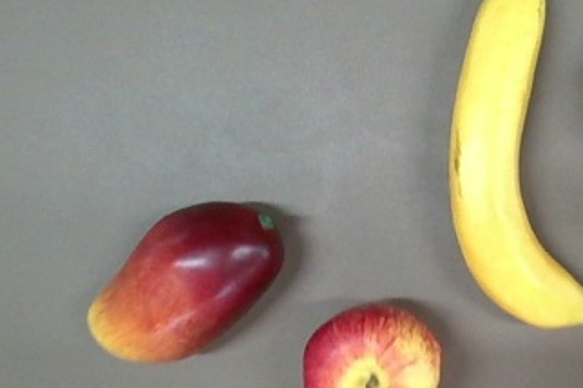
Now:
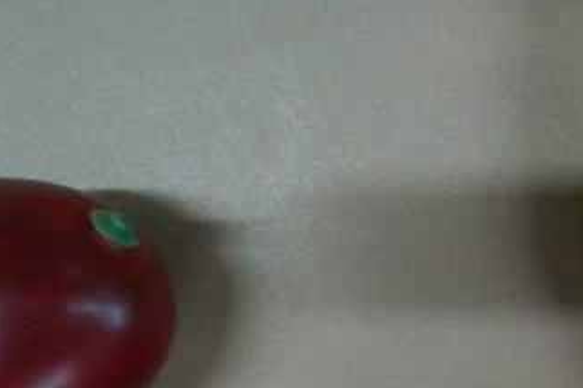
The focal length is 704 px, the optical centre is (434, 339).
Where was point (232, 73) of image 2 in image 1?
[304, 156]
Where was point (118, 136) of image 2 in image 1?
[257, 180]
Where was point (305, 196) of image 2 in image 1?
[333, 206]
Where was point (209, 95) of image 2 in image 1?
[294, 164]
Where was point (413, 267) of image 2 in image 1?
[377, 236]
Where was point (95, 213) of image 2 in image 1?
[260, 215]
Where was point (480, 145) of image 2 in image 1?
[404, 186]
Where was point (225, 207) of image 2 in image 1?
[300, 210]
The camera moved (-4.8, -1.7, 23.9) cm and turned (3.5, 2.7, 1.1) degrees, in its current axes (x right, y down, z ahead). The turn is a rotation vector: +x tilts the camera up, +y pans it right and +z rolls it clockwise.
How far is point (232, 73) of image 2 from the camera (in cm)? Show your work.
Match in image 1: (304, 156)
Lens distortion: small
Corrected for the turn = (304, 156) rotated by (-3.5, -2.7, -1.1) degrees = (268, 203)
Shift in y = 203 - 73 = 130 px
Pixels from centre = 203 - 339 = -136 px
Depth = (focal length * move down - pixels from centre * move ahead) / shift = (704 * (-1.7) - (-136) * 23.9) / 130 = (-1196.8 - (-3250.4)) / 130 = 2053.6 / 130 = 15.8 cm
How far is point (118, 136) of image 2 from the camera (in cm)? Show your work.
Match in image 1: (257, 180)
Lens distortion: small
Corrected for the turn = (257, 180) rotated by (-3.5, -2.7, -1.1) degrees = (221, 227)
Shift in x = 221 - 118 = 103 px
Pixels from centre = 221 - 434 = -213 px
Depth = (focal length * move right - pixels from centre * move ahead) / shift = (704 * (-4.8) - (-213) * 23.9) / 103 = (-3379.2 - (-5090.7)) / 103 = 1711.5 / 103 = 16.6 cm
